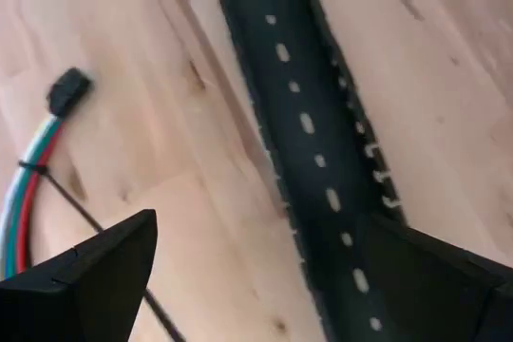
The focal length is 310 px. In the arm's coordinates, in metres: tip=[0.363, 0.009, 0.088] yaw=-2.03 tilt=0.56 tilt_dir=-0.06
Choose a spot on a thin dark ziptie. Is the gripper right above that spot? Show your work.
Thin dark ziptie: at (85, 209)
Going straight down, the gripper lands at: (283, 226)
Gap right in the picture ≈ -0.144 m
Gap up in the picture ≈ 0.011 m
Picture right, in the arm's axes = (cos(yaw), sin(yaw)) = (cos(-2.03), sin(-2.03)) = (-0.443, -0.896)
Picture up, in the arm's axes = (-sin(yaw), cos(yaw)) = (0.896, -0.443)
Move = gap right × picture right + gap up × picture up = -0.144 × (-0.443, -0.896) + 0.011 × (0.896, -0.443) = (0.074, 0.124) m
New position = tip + move = (0.363, 0.009) + (0.074, 0.124) = (0.437, 0.133) m
Distance to move = √(0.074² + 0.124²) = 0.144 m
Lined up (within 0.02 m)? 0.144 ≥ 0.02, so no
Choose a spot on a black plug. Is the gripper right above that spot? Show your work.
Black plug: at (68, 91)
Going straight down, the gripper lands at: (283, 226)
Gap right in the picture ≈ -0.151 m
Gap up in the picture ≈ 0.097 m
Picture right, in the arm's axes = (cos(yaw), sin(yaw)) = (cos(-2.03), sin(-2.03)) = (-0.443, -0.896)
Picture up, in the arm's axes = (-sin(yaw), cos(yaw)) = (0.896, -0.443)
Move = gap right × picture right + gap up × picture up = -0.151 × (-0.443, -0.896) + 0.097 × (0.896, -0.443) = (0.154, 0.092) m
New position = tip + move = (0.363, 0.009) + (0.154, 0.092) = (0.517, 0.101) m
Distance to move = √(0.154² + 0.092²) = 0.179 m
Lined up (within 0.02 m)? 0.179 ≥ 0.02, so no
